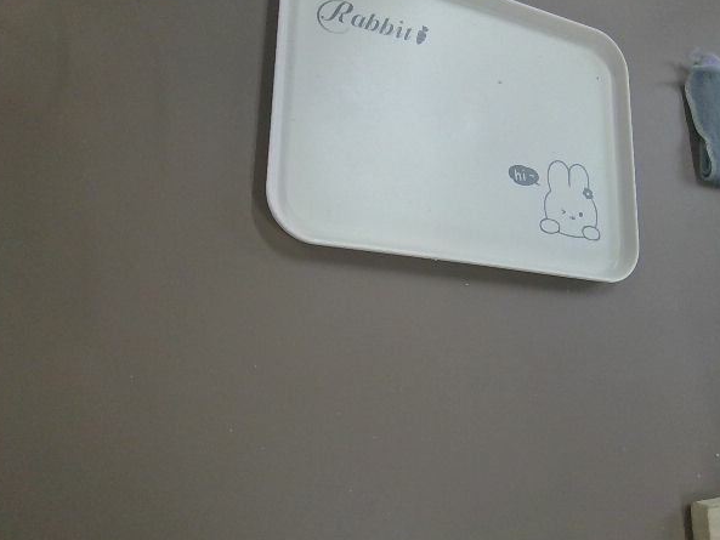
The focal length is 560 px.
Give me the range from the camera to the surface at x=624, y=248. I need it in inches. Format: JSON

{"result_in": 18.4}

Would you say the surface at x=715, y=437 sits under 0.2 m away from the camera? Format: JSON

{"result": false}

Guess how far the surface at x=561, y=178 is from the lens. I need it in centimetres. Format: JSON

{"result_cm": 45.7}

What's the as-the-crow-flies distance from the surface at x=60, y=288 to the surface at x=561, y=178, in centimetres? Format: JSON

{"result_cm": 36.9}

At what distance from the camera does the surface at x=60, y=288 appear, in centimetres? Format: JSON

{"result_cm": 30.9}

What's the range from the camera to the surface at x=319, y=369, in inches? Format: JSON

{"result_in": 14.0}

